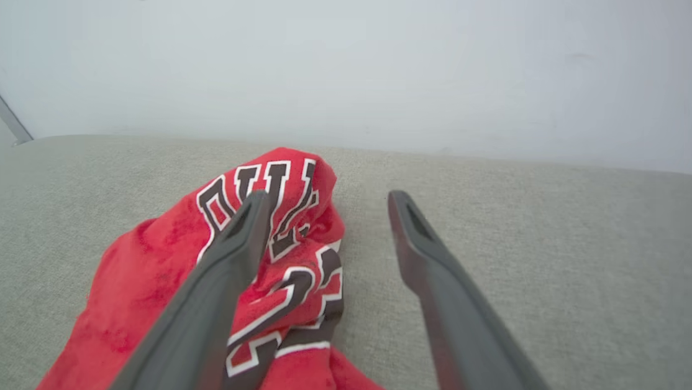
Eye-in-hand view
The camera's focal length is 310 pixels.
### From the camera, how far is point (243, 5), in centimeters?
About 42.4 cm from the camera.

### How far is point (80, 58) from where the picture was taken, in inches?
Somewhere near 21.7 in.

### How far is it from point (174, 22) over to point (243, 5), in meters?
Around 0.136 m, point to point.

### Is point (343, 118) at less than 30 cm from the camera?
nope

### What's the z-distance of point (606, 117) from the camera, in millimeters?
Depth: 422 mm.

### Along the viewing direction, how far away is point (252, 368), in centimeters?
Looks like 13.4 cm.

